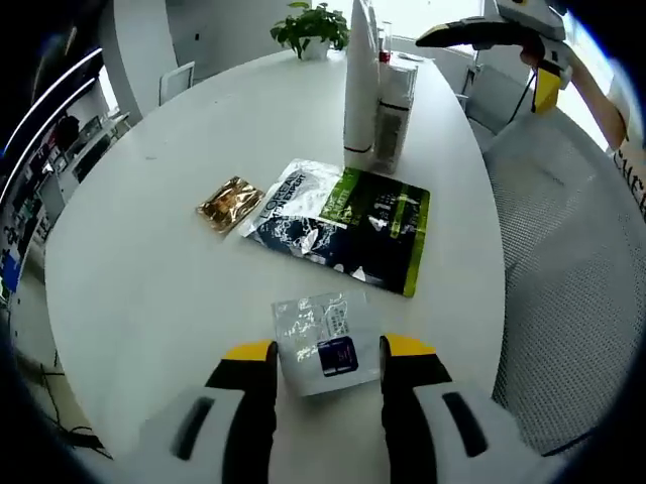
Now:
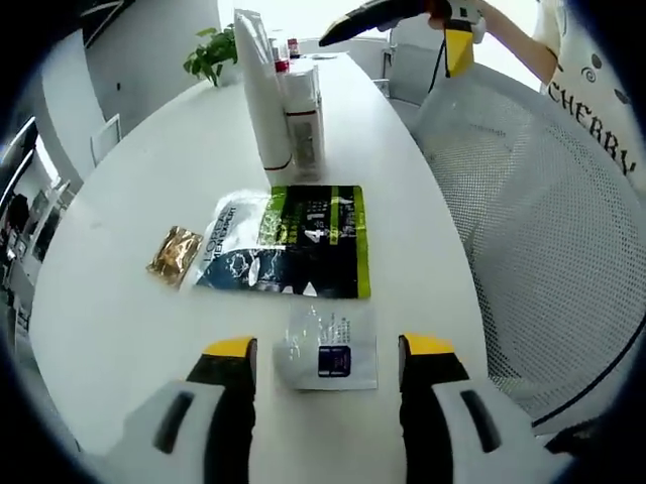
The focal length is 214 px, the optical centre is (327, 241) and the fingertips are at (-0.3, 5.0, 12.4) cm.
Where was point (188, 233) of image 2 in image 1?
[250, 187]
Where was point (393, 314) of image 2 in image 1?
[428, 319]
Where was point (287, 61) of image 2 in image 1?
[388, 53]
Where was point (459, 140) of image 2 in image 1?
[524, 177]
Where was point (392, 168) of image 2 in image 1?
[460, 184]
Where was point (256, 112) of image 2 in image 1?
[353, 93]
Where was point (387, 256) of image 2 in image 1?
[437, 264]
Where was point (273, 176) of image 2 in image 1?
[349, 157]
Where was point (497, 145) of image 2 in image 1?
[555, 193]
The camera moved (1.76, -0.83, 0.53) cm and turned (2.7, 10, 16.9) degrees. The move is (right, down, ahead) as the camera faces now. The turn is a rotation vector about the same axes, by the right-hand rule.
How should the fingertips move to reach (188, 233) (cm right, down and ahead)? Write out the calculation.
In image 1: (250, 187)
Lens distortion: too large to triangulate
Estimated depth ≈ 19.5 cm
Right of the camera ≈ -15.0 cm
Down from the camera ≈ -0.8 cm
From the fingertips = (right, down, depth) − fingertips = (-15.0, -0.8, 19.5) − (-0.3, 5.0, 12.4) = (-14.7, -5.8, 7.1) cm
Would closing now pinch that exact spot? no
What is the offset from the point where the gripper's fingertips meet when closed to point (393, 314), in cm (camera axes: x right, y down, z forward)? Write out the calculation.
In image 1: (428, 319)
Lens distortion: significant, but it mostly cancels in the depth
Without the rotation = (428, 319) rotated by (-2.7, -10, -16.9) degrees = (405, 299)
Parallax in y = 299 − 314 = -15 px
Pixels from centre = 299 − 241 = 58 px
Depth = (focal length × move down − pixels from centre × move ahead) ÷ parallax = (214 × (-0.83) − 58 × 0.53) ÷ (-15) = (-177.62 − 30.74) ÷ (-15) = -208.36 ÷ (-15) = 13.9 cm
Right of the camera ≈ 4.6 cm
Down from the camera ≈ 5.1 cm
From the fingertips = (right, down, depth) − fingertips = (4.6, 5.1, 13.9) − (-0.3, 5.0, 12.4) = (4.9, 0.1, 1.5) cm
Would closing now pinch that exact spot? maybe
